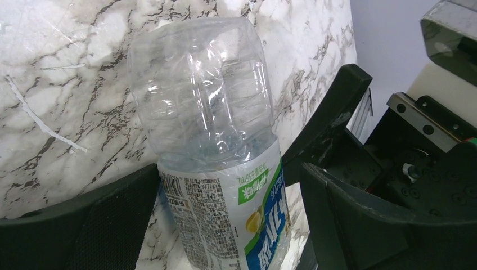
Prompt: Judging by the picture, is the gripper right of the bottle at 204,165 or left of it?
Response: Right

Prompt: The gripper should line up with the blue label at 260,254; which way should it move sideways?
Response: Right

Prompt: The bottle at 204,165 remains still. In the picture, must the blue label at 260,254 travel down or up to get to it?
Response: Up

